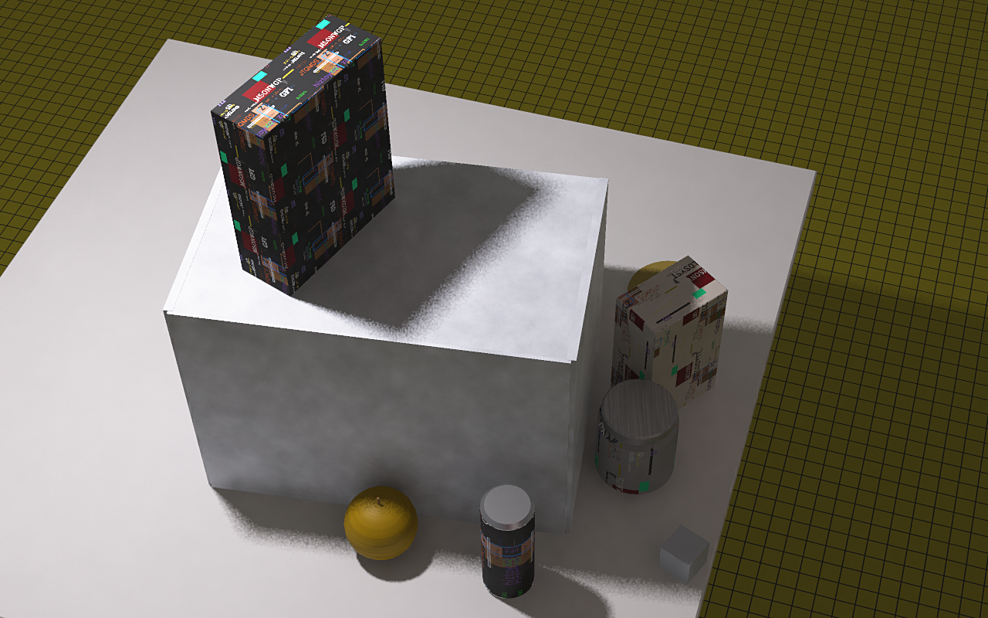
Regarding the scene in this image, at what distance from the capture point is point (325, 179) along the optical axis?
1.458 m

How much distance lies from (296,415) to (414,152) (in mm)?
563

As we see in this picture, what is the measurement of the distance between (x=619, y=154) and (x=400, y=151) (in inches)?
11.08

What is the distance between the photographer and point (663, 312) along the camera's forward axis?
64.51 inches

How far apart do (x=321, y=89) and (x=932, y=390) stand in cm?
149.0

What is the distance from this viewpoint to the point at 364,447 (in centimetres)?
159.8

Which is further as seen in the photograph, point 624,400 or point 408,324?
point 624,400

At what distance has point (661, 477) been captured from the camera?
1672 millimetres

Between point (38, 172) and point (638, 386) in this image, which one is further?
point (38, 172)

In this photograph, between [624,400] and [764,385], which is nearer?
[624,400]

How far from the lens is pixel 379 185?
1.546 metres

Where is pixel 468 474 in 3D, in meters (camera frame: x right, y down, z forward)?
(-0.025, 0.167, 1.603)

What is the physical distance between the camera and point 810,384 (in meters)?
2.574

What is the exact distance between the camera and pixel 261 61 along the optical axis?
216.2 cm

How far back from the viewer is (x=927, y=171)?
289.1cm

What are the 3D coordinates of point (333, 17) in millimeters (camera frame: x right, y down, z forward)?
(-146, -266, 1449)

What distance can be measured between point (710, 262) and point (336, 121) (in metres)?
0.634

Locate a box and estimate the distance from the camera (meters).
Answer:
[671, 331], 1.635 meters
